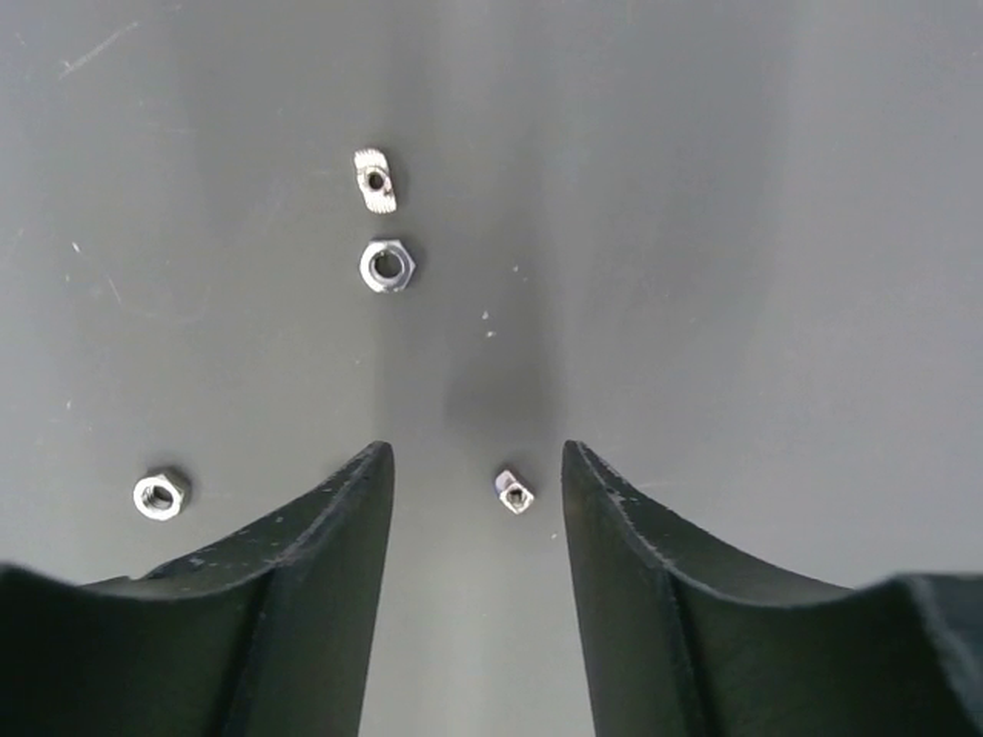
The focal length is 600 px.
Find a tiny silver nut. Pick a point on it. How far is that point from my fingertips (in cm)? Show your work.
Where the fingertips would meet: pixel (476, 455), depth ≈ 14.9 cm
Tiny silver nut: pixel (162, 492), depth ≈ 17.8 cm
Forward = object depth − fingertip depth = 17.8 − 14.9 = 2.9 cm
Right of the fingertips ≈ -9.4 cm
Down from the fingertips ≈ 1.5 cm
Total distance = √(forward² + right² + down²) = √(2.9² + (-9.4)² + 1.5²) = 10.0 cm
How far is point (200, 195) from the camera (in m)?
0.15
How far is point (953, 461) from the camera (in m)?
0.18
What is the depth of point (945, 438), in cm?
17.9
